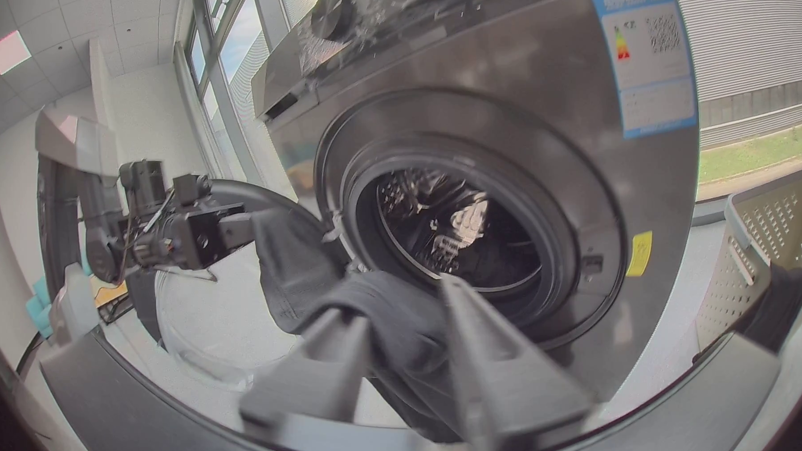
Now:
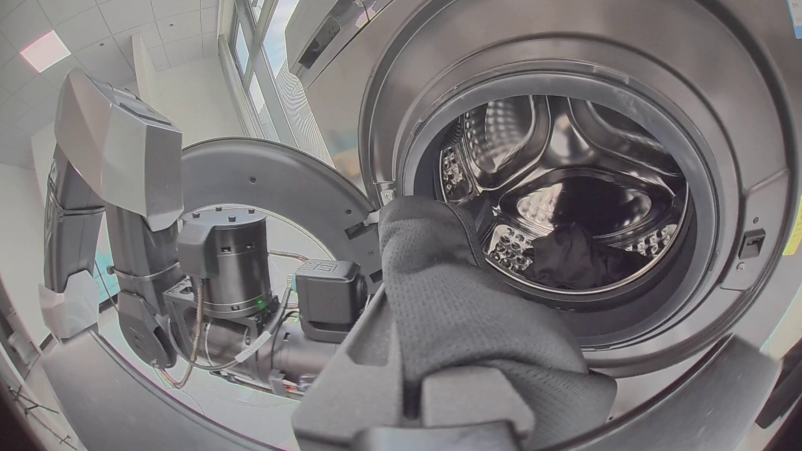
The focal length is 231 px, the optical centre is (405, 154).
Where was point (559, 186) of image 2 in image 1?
[485, 203]
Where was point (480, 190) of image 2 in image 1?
[419, 207]
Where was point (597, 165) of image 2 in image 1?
hidden
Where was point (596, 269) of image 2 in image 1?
[508, 270]
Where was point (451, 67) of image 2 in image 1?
[374, 143]
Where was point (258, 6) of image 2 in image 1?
[217, 17]
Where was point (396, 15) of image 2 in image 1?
[337, 104]
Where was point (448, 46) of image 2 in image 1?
[372, 130]
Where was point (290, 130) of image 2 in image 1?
[244, 138]
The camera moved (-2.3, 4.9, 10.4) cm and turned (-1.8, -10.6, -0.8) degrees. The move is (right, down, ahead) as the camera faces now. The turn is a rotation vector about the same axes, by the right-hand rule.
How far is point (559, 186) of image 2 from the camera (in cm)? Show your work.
Match in image 1: (485, 203)
Lens distortion: too large to triangulate
Depth ≈ 42.0 cm
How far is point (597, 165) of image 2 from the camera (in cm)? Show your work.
Match in image 1: hidden, so can't triangulate
Depth ≈ 34.5 cm
